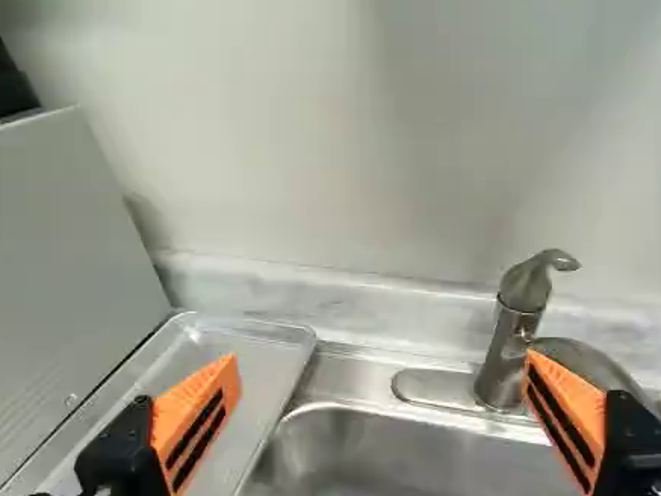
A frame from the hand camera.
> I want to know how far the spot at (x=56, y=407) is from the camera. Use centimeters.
The depth is 42.4 cm.
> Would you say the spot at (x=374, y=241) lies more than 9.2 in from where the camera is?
yes
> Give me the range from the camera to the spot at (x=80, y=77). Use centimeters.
It's roughly 50.2 cm from the lens.
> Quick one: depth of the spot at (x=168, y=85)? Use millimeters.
Around 469 mm.
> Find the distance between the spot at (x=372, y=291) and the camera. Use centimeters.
Somewhere near 50.1 cm.
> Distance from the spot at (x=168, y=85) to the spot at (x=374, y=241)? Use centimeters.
Best guess: 30.6 cm.
